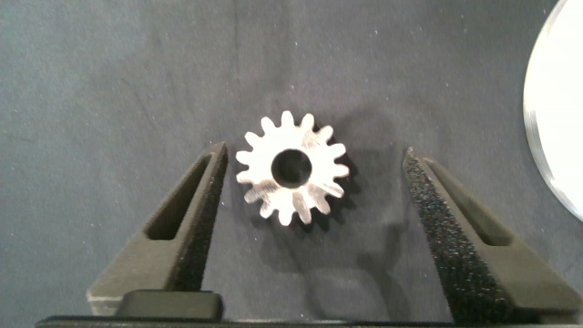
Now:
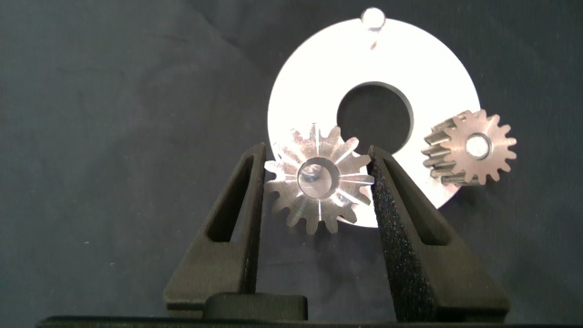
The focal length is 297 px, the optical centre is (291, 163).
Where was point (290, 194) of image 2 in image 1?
moved
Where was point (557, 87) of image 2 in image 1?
out of view
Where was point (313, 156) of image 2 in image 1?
moved
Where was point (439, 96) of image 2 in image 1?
out of view
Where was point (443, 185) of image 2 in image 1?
out of view
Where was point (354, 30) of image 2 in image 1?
out of view
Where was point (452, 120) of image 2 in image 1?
out of view
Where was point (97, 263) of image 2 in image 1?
[236, 230]
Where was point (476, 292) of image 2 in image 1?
on the gripper
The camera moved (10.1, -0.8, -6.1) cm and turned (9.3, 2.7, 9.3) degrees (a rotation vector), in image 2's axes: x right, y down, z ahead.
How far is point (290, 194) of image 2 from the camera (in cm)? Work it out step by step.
In image 1: it moved, so can't triangulate
Estimated depth ≈ 11.0 cm
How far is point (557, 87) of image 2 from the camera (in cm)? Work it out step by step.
In image 1: out of view, so can't triangulate
Estimated depth ≈ 19.6 cm
